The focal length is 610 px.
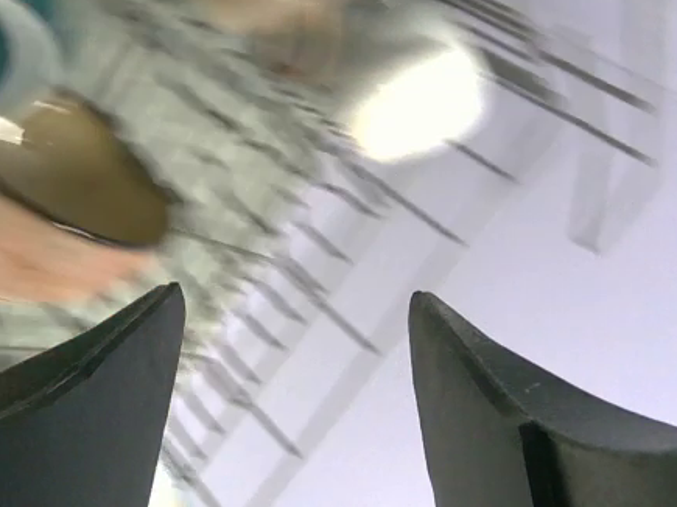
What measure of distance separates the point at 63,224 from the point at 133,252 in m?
0.031

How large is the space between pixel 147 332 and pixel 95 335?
0.013 meters

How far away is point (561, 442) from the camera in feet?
0.203

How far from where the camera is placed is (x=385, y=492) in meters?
0.534

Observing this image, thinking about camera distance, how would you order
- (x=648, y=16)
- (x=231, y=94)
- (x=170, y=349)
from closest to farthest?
(x=170, y=349) < (x=648, y=16) < (x=231, y=94)

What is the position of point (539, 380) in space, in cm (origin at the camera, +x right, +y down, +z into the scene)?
(3.0, 1.9, 9.2)

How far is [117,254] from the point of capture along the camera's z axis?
238mm

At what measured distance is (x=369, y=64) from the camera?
0.341 meters

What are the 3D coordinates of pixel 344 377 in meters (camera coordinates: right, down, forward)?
(0.005, 0.112, 0.560)

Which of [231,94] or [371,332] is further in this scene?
[371,332]

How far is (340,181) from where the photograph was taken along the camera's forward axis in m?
0.571

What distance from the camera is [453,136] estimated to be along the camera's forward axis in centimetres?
38.4

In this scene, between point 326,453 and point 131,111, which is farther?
point 326,453

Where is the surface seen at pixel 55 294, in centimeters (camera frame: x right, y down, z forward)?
(-11.4, 1.7, 24.2)

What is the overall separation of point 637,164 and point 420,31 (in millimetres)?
210

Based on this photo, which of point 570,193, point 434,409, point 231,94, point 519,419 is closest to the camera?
point 519,419

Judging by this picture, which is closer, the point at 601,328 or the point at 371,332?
the point at 601,328

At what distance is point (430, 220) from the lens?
52.6cm

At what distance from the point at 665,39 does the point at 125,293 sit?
41.3cm

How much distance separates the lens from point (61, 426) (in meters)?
0.083

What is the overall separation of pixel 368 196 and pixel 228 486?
0.327m

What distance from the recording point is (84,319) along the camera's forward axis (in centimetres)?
46.6

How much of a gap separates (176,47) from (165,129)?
2.34 inches
